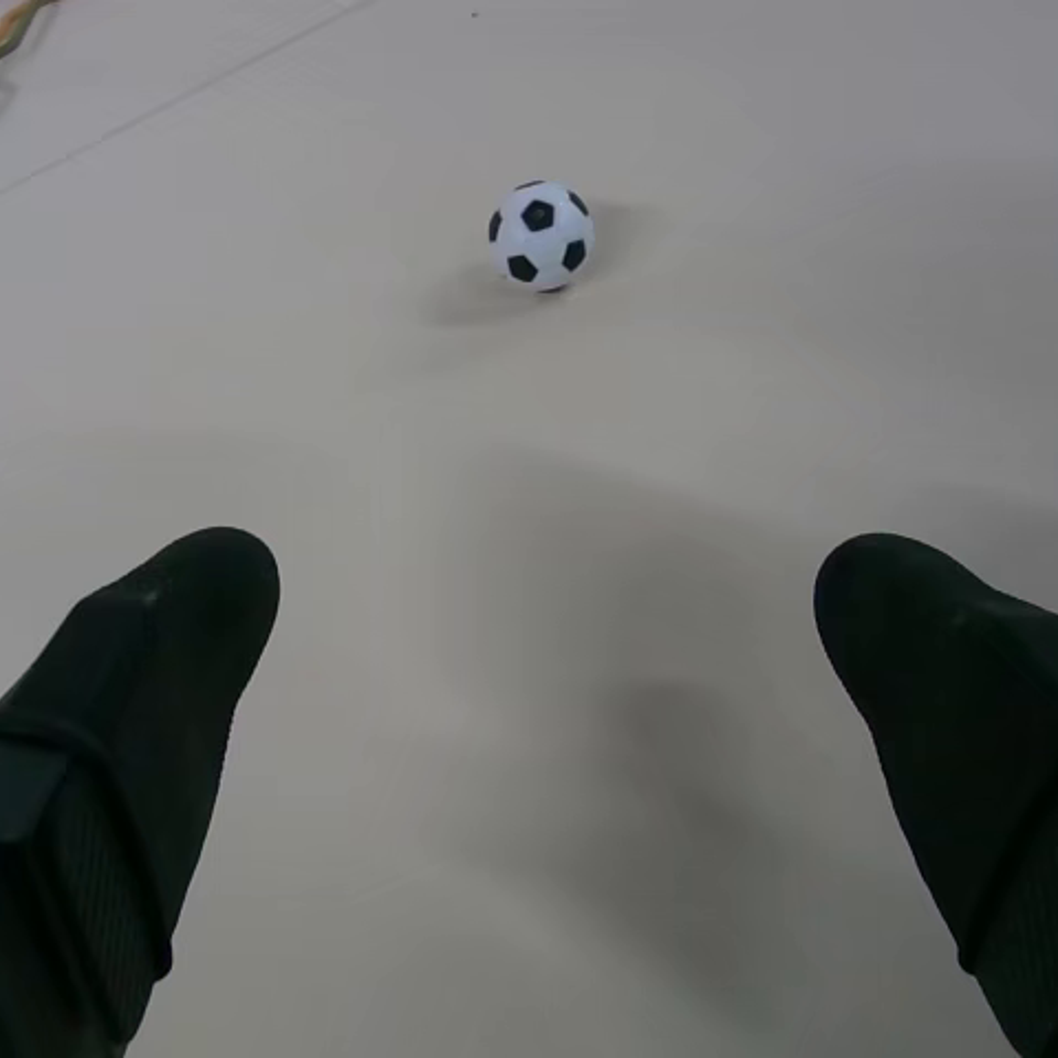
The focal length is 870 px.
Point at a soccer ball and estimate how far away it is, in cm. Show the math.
Pixel: (541, 230)
Edge pixels: (509, 279), (574, 193)
Size in pixels = sqrt((574 - 509)^2 + (279 - 193)^2) = 108 px
True size: about 2.2 cm
Distance from the camera = focal length * true size / size in pixels = 870 * 2.2 / 108 = 17.7 cm
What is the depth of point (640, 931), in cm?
10.7
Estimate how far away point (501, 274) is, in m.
0.196
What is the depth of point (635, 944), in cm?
10.6
